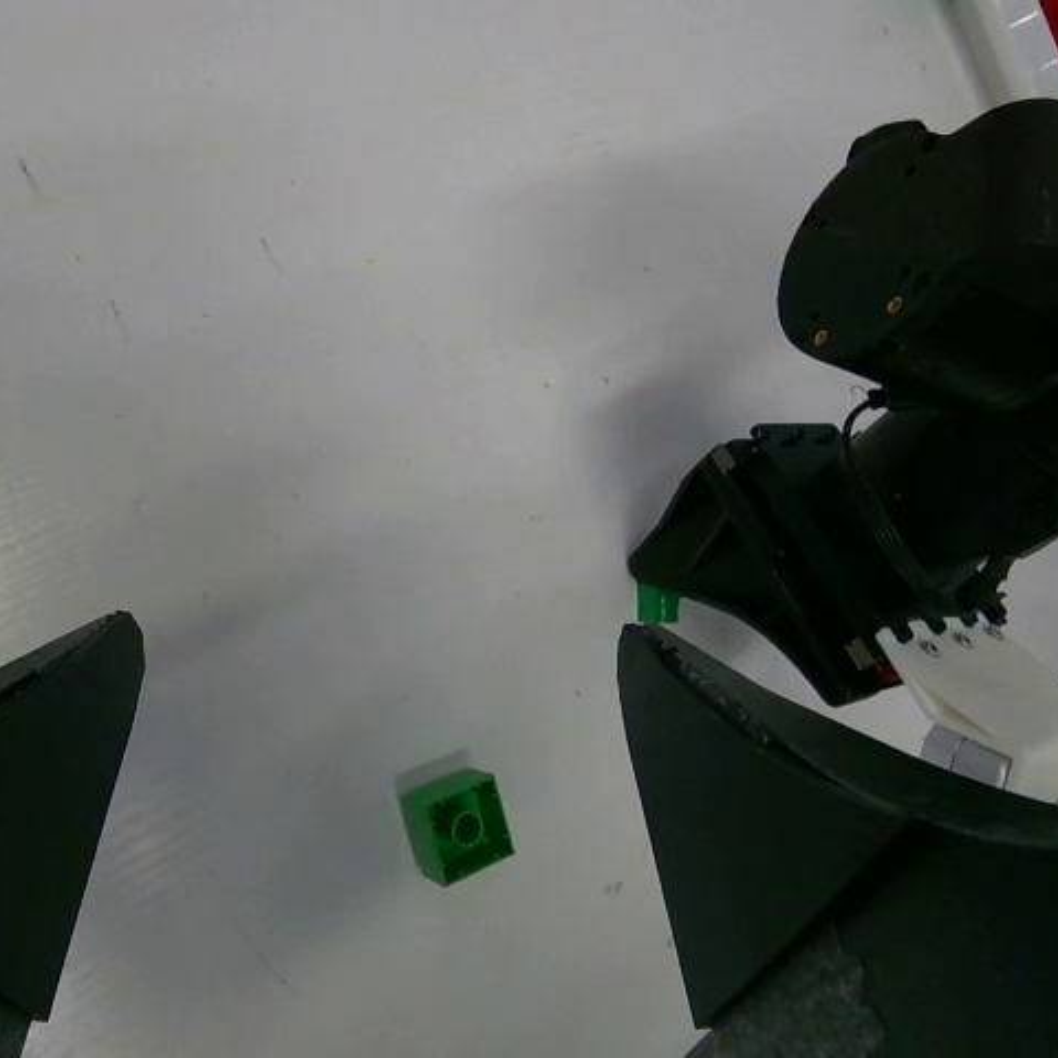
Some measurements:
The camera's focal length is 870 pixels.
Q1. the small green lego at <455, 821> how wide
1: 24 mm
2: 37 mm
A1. 2

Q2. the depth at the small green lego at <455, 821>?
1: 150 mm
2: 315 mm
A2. 2

